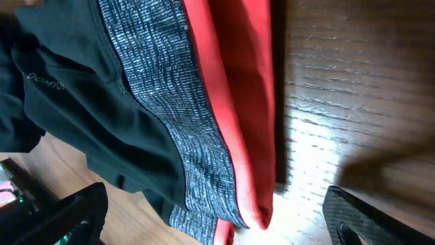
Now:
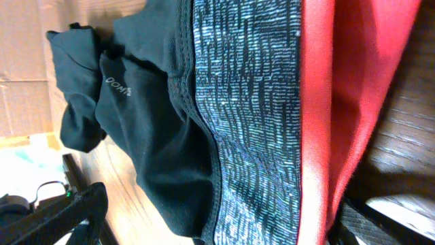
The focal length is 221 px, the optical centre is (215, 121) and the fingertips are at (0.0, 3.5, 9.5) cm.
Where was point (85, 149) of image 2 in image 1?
[25, 149]
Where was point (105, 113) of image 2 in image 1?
[35, 110]
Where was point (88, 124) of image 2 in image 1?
[19, 123]
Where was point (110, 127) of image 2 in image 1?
[46, 123]
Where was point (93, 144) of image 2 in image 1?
[33, 143]
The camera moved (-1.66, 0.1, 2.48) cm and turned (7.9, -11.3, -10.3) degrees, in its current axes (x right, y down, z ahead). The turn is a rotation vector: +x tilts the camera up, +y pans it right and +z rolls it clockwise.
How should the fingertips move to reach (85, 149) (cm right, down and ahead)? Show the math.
Match in image 1: (25, 149)
Lens distortion: small
With the camera's turn undone = (25, 149) rotated by (-7.9, 11.3, 10.3) degrees = (84, 148)
Shift in x = 84 - 85 = -1 px, too small to triangulate
Estimated depth ≈ 26.5 cm
Right of the camera = (x - centre x) · depth / focal length = (85 - 215) · 26.5 / 221 = -15.6 cm
Down from the camera = (y - centre y) · depth / focal length = (149 - 121) · 26.5 / 221 = 3.4 cm
Offset = (right, down, depth) - fingertips = (-15.6, 3.4, 26.5) - (0.0, 3.5, 9.5) = (-15.6, -0.1, 17.0) cm
Would closing now pinch that exact spot? no
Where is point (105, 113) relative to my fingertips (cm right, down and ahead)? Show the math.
Match in image 1: (35, 110)
Lens distortion: small
With the camera's turn undone = (35, 110) rotated by (-7.9, 11.3, 10.3) degrees = (100, 116)
Shift in x = 100 - 105 = -5 px, too small to triangulate
Estimated depth ≈ 20.6 cm
Right of the camera ≈ -10.4 cm
Down from the camera ≈ -0.8 cm
Offset = (right, down, depth) - fingertips = (-10.4, -0.8, 20.6) - (0.0, 3.5, 9.5) = (-10.4, -4.3, 11.1) cm
Would closing now pinch that exact spot? no
